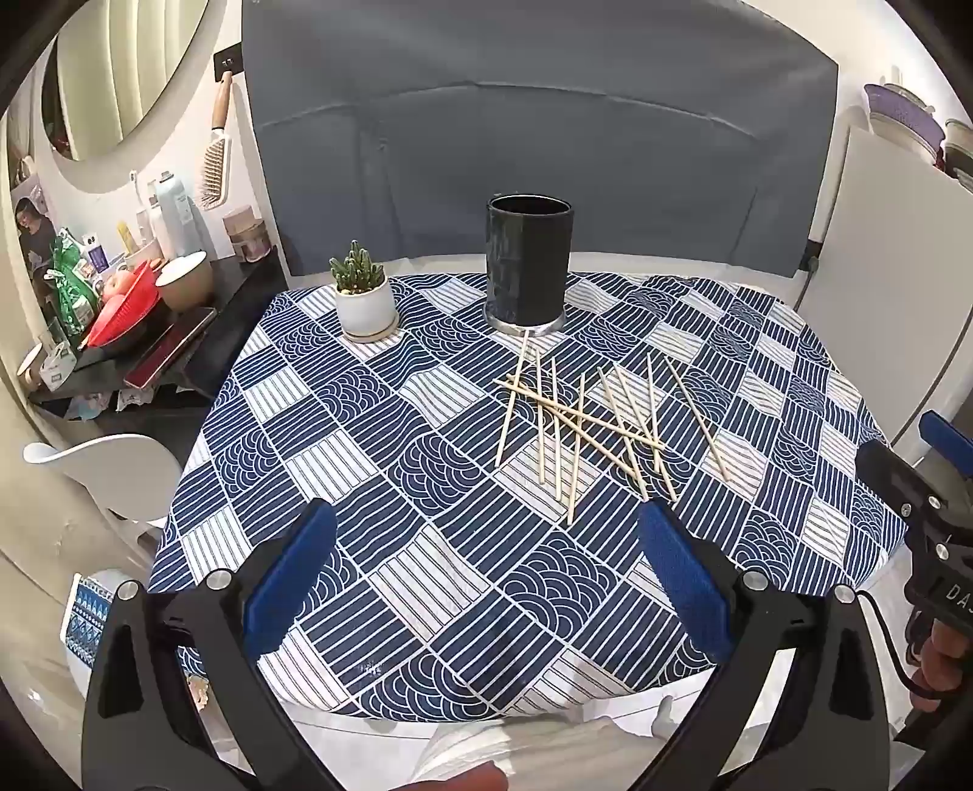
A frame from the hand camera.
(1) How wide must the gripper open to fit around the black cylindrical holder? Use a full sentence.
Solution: The width across the black cylindrical holder works out to 99 millimetres.
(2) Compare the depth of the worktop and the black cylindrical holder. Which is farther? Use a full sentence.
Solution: Between the worktop and the black cylindrical holder, the more distant from the lens is the black cylindrical holder.
